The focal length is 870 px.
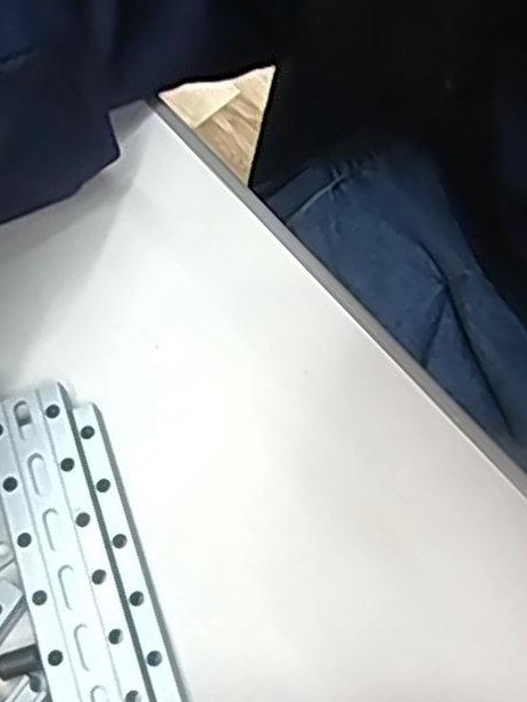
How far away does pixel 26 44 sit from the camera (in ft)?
0.701

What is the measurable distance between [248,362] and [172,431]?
29 millimetres

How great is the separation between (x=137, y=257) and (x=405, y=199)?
0.654 feet

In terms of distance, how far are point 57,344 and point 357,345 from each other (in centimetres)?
8.7

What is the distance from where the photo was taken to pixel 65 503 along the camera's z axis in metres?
0.228

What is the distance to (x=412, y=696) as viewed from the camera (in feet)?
0.692

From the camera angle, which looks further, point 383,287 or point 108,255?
point 383,287

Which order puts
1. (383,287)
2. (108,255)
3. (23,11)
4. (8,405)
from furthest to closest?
(383,287) → (108,255) → (8,405) → (23,11)

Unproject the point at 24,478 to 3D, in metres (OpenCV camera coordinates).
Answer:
(-0.064, 0.034, 0.231)

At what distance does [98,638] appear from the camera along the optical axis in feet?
0.694

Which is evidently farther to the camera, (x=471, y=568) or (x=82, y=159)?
(x=82, y=159)

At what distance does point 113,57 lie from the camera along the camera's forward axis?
0.860 ft

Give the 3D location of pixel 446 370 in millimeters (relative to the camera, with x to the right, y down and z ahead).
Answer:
(85, 10, 403)

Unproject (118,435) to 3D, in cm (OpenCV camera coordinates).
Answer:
(-4.0, 2.4, 23.9)

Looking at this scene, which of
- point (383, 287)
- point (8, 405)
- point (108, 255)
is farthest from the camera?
point (383, 287)

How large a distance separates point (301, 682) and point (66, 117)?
0.527 feet

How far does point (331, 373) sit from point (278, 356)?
0.053 ft

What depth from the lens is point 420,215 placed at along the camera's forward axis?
1.380 ft

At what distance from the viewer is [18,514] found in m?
0.227

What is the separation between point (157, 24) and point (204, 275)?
0.078 meters

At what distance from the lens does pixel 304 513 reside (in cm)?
22.9

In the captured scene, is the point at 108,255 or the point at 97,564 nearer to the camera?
the point at 97,564

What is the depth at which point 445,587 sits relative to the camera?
221mm
